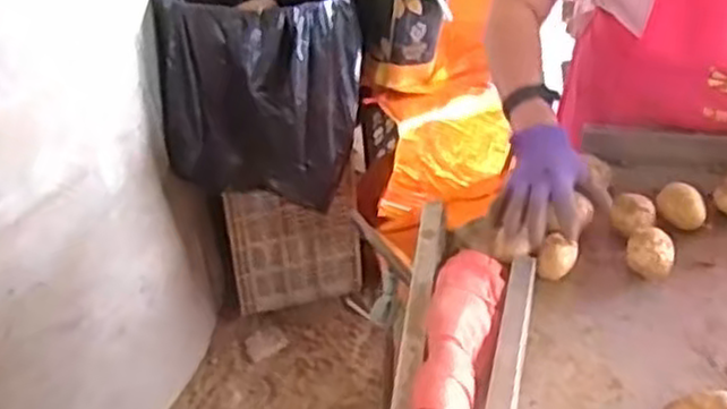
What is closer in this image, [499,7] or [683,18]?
[683,18]

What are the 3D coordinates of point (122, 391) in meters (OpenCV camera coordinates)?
(-0.479, 0.372, 1.750)

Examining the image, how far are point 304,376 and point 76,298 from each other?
0.622m

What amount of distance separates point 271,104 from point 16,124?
0.481m

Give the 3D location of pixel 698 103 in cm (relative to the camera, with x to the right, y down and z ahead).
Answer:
(45.7, -13.7, 110.4)

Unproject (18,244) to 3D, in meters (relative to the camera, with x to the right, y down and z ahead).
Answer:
(-0.572, 0.064, 1.453)

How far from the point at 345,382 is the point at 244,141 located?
0.634 meters

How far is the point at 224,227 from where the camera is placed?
6.265 ft

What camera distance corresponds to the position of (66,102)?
1.417 m

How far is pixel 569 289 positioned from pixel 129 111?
2.976 feet

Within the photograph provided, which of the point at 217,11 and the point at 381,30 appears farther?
the point at 381,30

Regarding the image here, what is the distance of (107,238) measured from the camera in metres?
1.602

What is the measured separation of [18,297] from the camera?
1488mm

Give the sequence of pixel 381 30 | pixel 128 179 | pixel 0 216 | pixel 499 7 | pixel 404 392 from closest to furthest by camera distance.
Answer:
pixel 404 392, pixel 499 7, pixel 0 216, pixel 128 179, pixel 381 30

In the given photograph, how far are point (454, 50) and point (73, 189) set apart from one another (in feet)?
3.077

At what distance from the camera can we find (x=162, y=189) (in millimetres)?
1742

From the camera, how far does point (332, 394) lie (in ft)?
6.408

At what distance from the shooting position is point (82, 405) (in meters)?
1.676

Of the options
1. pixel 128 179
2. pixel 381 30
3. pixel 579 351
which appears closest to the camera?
pixel 579 351

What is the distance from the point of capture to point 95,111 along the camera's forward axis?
4.831 ft

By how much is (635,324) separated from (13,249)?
1029mm

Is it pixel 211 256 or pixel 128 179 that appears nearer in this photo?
pixel 128 179

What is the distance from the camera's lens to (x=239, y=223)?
1908 millimetres
